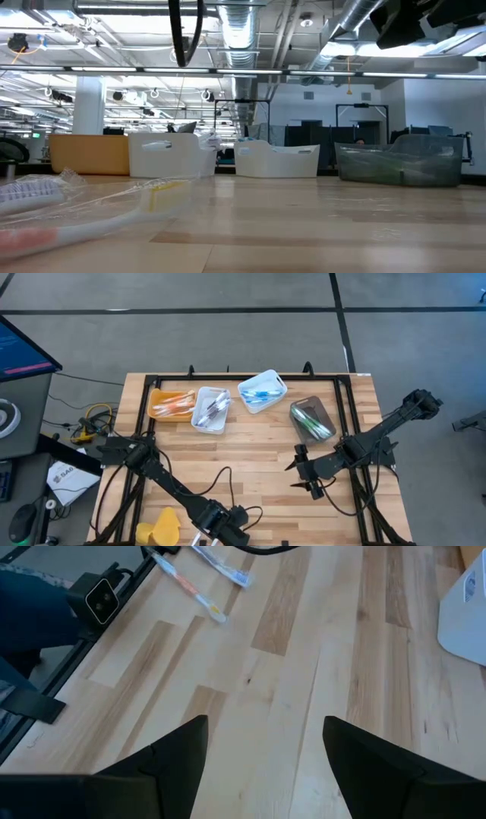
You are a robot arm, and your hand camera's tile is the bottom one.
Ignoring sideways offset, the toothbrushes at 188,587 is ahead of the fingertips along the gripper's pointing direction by 296 mm.
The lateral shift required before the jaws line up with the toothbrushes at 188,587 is 92 mm left.
